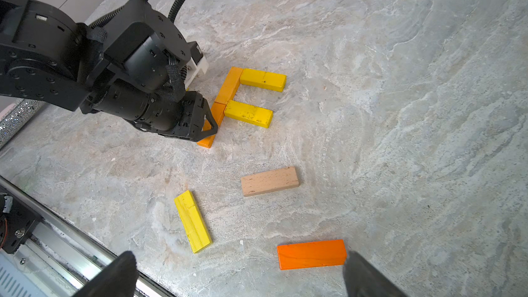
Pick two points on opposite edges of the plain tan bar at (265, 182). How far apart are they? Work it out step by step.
Actual span ≈ 9.1 cm
Opposite edges: (241, 187), (297, 176)
Span in the image = √((297 - 241)² + (187 - 176)²) = 57 px
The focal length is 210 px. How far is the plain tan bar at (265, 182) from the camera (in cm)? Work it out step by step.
Depth = focal length × actual span / span in the image = 210 × 9.1 / 57 = 33.5 cm
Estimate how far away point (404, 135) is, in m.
0.339
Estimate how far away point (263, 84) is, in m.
0.423
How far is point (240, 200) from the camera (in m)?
0.347
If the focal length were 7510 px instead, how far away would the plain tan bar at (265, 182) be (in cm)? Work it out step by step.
Depth = focal length × actual span / span in the image = 7510 × 9.1 / 57 = 1199.0 cm
